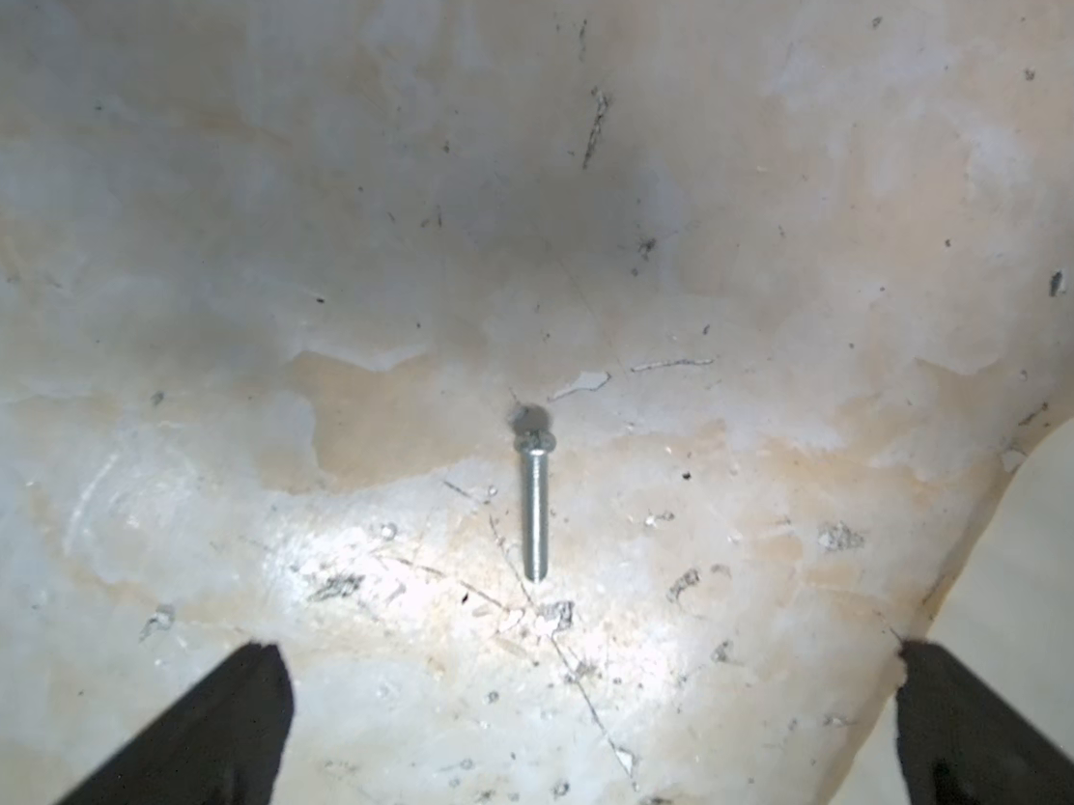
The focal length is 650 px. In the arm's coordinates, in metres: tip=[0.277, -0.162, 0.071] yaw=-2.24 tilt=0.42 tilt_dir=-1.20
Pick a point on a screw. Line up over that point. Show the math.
Screw: at (532, 443)
Where the gripper would land: (551, 510)
Offset right in the picture ≈ -0.004 m
Offset up in the picture ≈ 0.017 m
Picture right, in the arm's axes = (cos(yaw), sin(yaw)) = (cos(-2.24), sin(-2.24)) = (-0.620, -0.784)
Picture up, in the arm's axes = (-sin(yaw), cos(yaw)) = (0.784, -0.620)
Move = offset right × picture right + offset up × picture up = -0.004 × (-0.620, -0.784) + 0.017 × (0.784, -0.620) = (0.016, -0.007) m
New position = tip + move = (0.277, -0.162) + (0.016, -0.007) = (0.293, -0.169) m
Length of the move = √(0.016² + (-0.007)²) = 0.017 m
Already lined up (within 0.02 m)? 0.017 < 0.02, so yes
